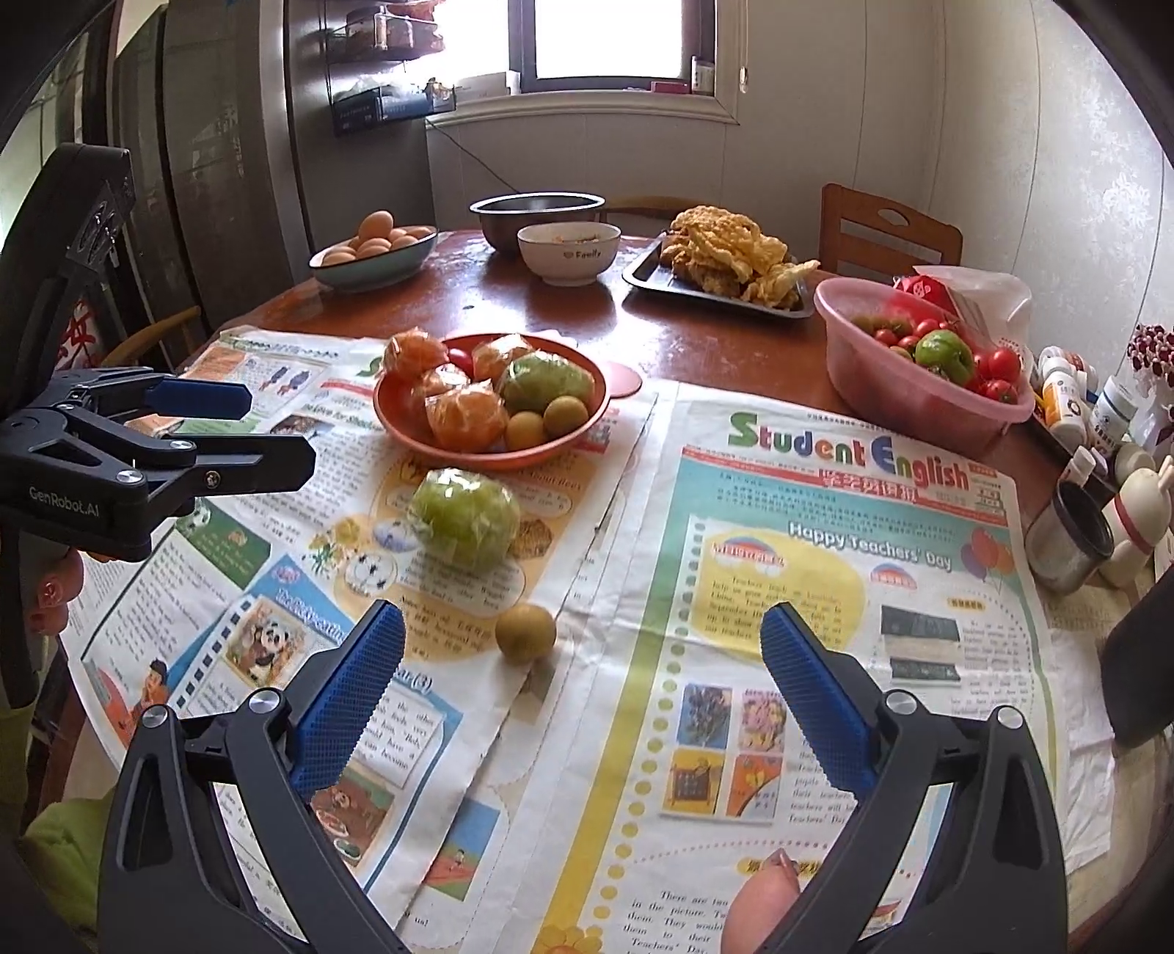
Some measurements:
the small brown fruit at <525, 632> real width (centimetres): 2.5
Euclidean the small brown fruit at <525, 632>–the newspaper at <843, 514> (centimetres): 18.6
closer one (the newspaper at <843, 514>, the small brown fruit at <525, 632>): small brown fruit
